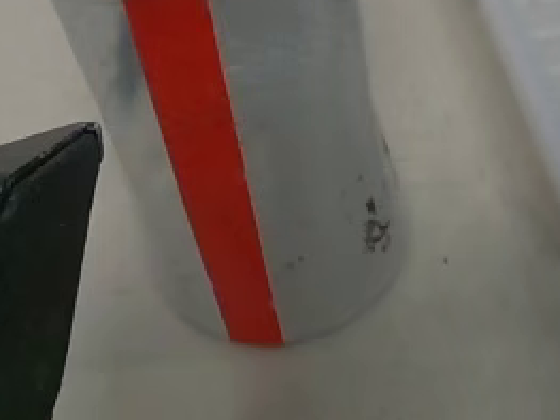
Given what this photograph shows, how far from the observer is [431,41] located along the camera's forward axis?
0.196 meters

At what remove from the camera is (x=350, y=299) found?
14.9cm

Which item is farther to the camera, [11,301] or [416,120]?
[416,120]

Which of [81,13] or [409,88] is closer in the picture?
[81,13]

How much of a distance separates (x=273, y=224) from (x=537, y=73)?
0.259ft

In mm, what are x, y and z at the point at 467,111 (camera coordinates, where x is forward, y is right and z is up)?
(180, 41, 21)

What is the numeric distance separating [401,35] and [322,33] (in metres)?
0.093

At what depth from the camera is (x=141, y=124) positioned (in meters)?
0.117

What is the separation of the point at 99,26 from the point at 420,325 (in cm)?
8.0

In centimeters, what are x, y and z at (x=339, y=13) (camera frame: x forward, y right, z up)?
(11.4, 0.8, 2.7)

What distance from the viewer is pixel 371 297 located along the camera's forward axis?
15.2 centimetres

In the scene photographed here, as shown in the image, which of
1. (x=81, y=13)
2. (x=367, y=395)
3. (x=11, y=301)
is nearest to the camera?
(x=11, y=301)

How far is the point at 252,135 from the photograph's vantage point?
0.381ft

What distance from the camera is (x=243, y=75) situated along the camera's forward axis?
0.108 meters

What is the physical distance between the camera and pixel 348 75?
12.5cm

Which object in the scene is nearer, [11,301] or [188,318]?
[11,301]

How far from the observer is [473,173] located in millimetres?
170

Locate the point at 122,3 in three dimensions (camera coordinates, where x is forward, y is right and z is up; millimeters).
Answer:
(99, -19, 25)

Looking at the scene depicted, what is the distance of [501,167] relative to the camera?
0.170m

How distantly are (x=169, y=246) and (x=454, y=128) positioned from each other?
6.9 centimetres

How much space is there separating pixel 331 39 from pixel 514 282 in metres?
0.065

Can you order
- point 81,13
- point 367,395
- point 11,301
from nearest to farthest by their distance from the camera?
1. point 11,301
2. point 81,13
3. point 367,395

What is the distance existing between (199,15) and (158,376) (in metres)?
0.076
